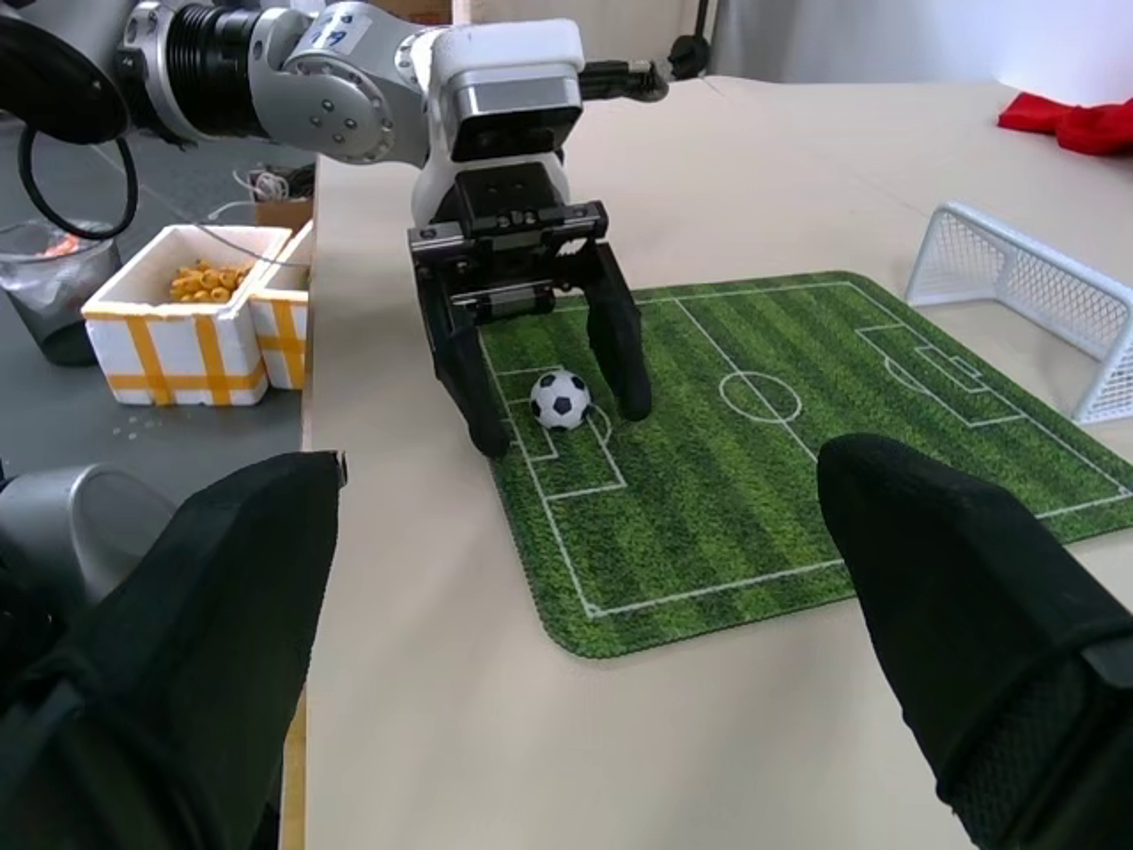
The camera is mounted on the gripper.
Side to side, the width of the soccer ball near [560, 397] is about 2 centimetres.
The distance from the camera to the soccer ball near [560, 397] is 26 centimetres.
